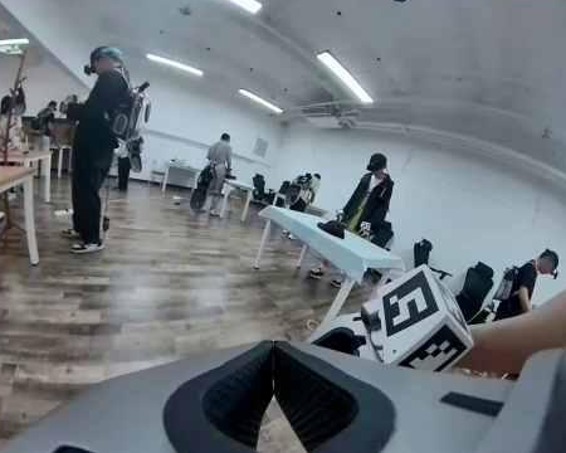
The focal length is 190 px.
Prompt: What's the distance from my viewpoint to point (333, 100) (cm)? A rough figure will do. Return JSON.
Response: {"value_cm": 416}

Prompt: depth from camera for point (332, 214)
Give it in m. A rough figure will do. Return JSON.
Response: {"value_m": 4.60}

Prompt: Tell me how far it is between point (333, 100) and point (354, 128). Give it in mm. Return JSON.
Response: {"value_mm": 859}

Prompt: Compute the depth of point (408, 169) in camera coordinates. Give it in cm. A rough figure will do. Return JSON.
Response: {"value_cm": 344}

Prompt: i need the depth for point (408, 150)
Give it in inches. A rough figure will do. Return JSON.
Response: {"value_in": 136}

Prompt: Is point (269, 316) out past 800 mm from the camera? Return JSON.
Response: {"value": true}

